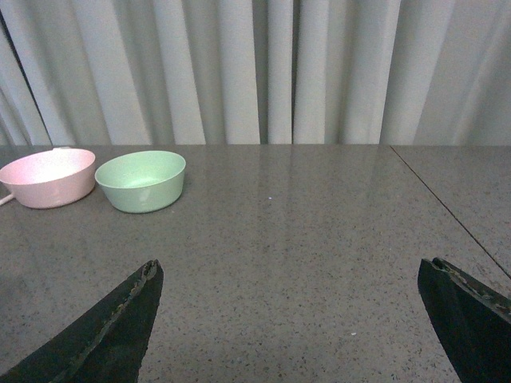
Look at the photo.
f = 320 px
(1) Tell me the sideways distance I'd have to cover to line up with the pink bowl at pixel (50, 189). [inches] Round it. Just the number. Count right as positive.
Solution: -11
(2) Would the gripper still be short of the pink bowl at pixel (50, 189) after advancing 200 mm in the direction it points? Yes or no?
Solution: yes
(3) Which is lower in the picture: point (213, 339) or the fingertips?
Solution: point (213, 339)
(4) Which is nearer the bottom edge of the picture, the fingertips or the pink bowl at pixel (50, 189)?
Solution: the fingertips
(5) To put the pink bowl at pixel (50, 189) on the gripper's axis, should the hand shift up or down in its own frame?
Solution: down
